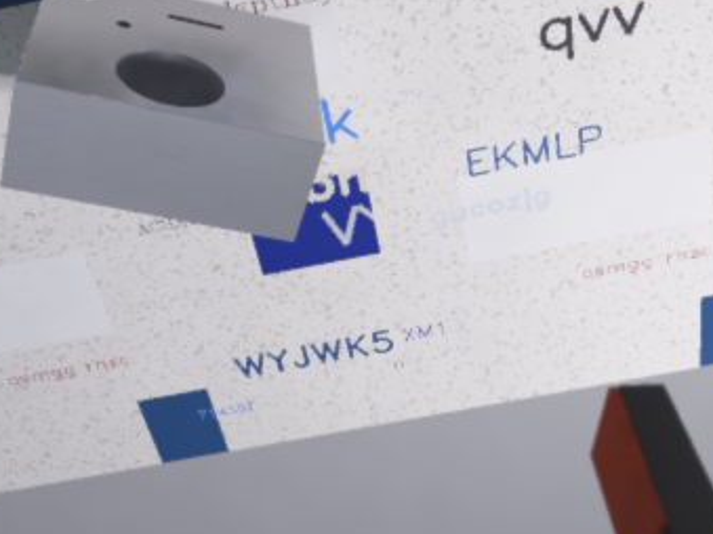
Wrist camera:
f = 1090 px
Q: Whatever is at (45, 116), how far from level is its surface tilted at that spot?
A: Approx. 0 degrees.
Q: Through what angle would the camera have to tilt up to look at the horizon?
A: Approx. 51 degrees.
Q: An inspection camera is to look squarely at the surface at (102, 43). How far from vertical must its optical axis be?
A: Approx. 90 degrees.
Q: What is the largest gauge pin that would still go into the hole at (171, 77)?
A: Approx. 4.7 cm.
